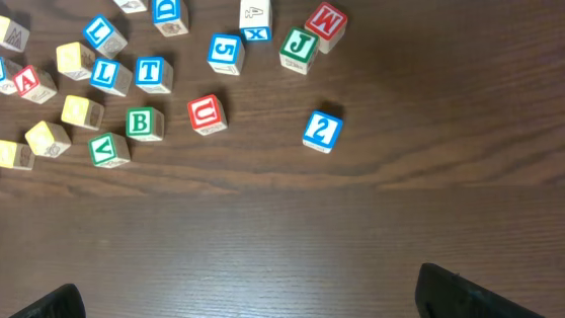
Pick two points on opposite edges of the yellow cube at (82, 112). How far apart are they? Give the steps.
Actual span ≈ 3.0 cm
Opposite edges: (79, 126), (86, 99)
Span in pixels = √((86 - 79)² + (126 - 99)²) = 28 px
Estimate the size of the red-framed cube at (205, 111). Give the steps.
Actual span ≈ 3.8 cm
Opposite edges: (201, 98), (212, 133)
Span in pixels = √((212 - 201)² + (133 - 98)²) = 37 px
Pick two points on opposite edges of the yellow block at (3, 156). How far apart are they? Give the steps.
Actual span ≈ 2.9 cm
Opposite edges: (2, 166), (7, 141)
Span in pixels = √((7 - 2)² + (166 - 141)²) = 25 px
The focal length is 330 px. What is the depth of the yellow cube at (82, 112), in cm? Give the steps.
Distance from the camera = focal length · actual span / span in pixels = 330 · 3.0 / 28 = 35.4 cm
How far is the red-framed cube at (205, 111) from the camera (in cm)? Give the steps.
Distance from the camera = focal length · actual span / span in pixels = 330 · 3.8 / 37 = 33.9 cm
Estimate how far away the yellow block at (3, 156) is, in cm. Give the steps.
Distance from the camera = focal length · actual span / span in pixels = 330 · 2.9 / 25 = 38.3 cm
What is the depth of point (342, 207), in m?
0.330
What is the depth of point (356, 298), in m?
0.322
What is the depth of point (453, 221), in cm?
31.0
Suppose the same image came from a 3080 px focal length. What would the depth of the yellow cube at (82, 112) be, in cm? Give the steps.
Distance from the camera = focal length · actual span / span in pixels = 3080 · 3.0 / 28 = 330.0 cm
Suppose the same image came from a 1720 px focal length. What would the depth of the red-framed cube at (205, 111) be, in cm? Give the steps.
Distance from the camera = focal length · actual span / span in pixels = 1720 · 3.8 / 37 = 176.6 cm
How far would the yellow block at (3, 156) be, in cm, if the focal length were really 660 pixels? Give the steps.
Distance from the camera = focal length · actual span / span in pixels = 660 · 2.9 / 25 = 76.6 cm
